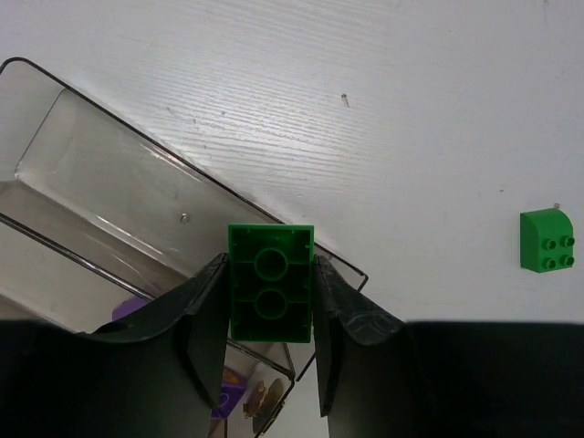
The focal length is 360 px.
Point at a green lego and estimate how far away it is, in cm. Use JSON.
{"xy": [270, 283], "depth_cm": 14.0}
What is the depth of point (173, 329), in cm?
7.2
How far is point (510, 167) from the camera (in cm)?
29.0
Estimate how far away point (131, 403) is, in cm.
5.6
